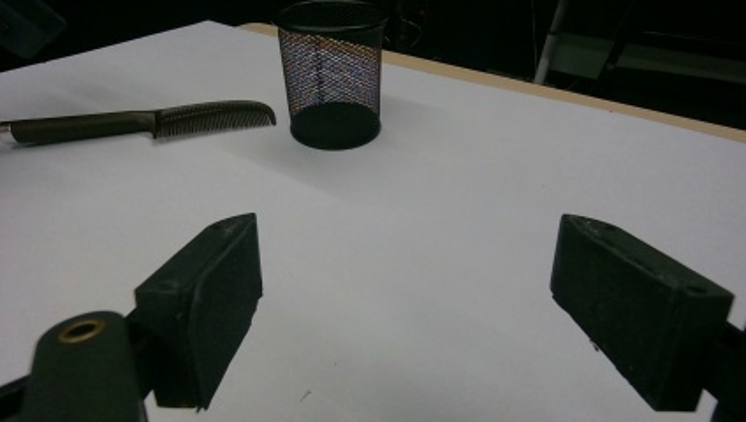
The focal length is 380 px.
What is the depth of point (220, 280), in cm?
7.3
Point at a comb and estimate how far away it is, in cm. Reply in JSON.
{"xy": [192, 118], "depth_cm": 35.1}
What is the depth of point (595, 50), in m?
1.436
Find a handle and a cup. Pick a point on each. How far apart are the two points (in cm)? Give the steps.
Handle: pixel (58, 129), depth ~ 31.7 cm
Cup: pixel (329, 30), depth ~ 25.9 cm
Gap across the image ~ 23.9 cm
Depth gap = 31.7 - 25.9 = 5.8 cm
Total distance = sqrt(gap across the image**2 + depth gap**2) = sqrt(23.9**2 + 5.8**2) = 24.6 cm
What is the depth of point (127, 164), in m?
0.304
